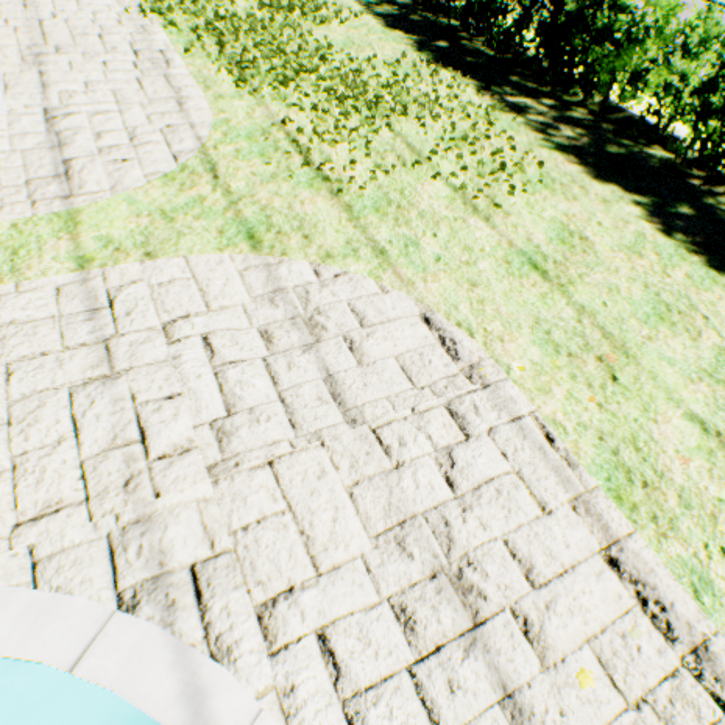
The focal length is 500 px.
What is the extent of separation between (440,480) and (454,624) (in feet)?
3.09

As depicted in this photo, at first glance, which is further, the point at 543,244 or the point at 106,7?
the point at 106,7

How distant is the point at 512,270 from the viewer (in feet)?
17.3

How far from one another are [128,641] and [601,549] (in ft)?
9.47

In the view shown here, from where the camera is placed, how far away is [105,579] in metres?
2.97

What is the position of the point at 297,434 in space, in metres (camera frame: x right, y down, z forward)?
(-0.46, 0.53, 3.70)

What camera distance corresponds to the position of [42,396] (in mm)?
3795

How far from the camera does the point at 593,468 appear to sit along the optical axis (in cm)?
365

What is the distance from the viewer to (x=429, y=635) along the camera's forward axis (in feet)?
9.27

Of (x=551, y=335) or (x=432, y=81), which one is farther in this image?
(x=432, y=81)

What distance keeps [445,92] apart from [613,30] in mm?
3161

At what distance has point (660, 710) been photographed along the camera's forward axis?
2606 millimetres

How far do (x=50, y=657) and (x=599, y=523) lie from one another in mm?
3332

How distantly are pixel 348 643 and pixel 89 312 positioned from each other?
3.36 metres

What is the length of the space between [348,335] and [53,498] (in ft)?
7.82

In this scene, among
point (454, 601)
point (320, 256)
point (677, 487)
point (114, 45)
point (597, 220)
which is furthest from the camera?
point (114, 45)

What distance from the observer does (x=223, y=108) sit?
7.31 meters

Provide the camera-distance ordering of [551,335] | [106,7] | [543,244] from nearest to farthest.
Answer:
[551,335] → [543,244] → [106,7]

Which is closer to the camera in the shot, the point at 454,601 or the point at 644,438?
the point at 454,601

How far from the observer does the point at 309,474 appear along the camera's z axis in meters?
3.48

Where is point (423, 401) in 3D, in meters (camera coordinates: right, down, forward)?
(0.51, 0.32, 3.98)

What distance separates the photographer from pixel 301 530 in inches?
126

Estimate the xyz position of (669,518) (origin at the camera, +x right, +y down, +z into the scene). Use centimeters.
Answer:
(223, 113, 340)
